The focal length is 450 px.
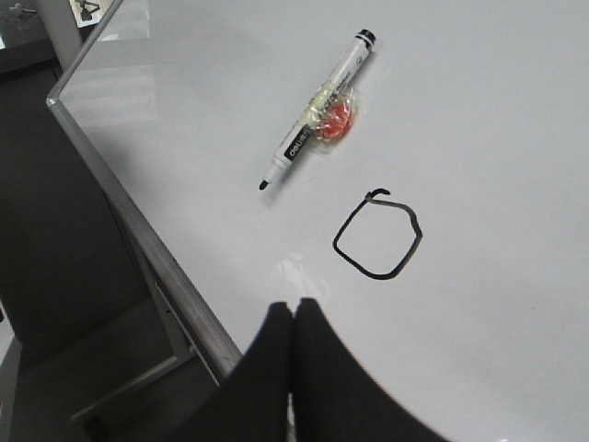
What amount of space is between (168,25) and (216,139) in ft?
0.67

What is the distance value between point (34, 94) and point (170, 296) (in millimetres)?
727

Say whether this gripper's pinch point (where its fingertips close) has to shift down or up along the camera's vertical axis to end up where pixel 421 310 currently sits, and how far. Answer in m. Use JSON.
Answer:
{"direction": "down", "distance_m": 0.027}

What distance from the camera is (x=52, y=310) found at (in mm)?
1257

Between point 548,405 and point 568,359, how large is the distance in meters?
0.03

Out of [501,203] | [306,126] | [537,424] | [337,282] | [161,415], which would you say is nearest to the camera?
[537,424]

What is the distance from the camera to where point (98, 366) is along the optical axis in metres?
1.32

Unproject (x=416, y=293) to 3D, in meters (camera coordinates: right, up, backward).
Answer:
(0.072, -0.050, -0.274)

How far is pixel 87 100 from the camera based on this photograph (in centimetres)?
58.6

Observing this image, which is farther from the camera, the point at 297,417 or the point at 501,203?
the point at 501,203

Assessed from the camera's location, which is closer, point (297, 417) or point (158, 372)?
point (297, 417)

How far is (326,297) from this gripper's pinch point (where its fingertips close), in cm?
19.1

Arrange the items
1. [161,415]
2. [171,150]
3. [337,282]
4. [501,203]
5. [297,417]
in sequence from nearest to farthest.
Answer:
[297,417] < [501,203] < [337,282] < [171,150] < [161,415]

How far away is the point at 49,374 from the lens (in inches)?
51.98

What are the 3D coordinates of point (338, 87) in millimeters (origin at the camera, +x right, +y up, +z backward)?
(30, 93, -339)

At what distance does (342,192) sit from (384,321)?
0.10 m

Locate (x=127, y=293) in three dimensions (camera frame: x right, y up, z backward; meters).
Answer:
(-0.517, -0.248, -1.373)

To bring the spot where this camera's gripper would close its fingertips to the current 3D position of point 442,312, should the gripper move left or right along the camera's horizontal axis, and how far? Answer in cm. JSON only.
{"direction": "right", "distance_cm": 8.3}

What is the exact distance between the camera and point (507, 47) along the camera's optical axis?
0.29 meters

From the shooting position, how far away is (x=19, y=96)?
88.6cm

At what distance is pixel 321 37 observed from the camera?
38.9 cm

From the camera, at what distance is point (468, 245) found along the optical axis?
0.875ft

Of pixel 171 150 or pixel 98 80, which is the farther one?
pixel 98 80

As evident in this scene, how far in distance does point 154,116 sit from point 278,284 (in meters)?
0.27

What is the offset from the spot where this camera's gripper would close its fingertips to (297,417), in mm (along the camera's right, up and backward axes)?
(-1, -9, 27)

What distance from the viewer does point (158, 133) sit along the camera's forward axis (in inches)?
18.71

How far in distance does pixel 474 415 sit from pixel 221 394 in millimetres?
211
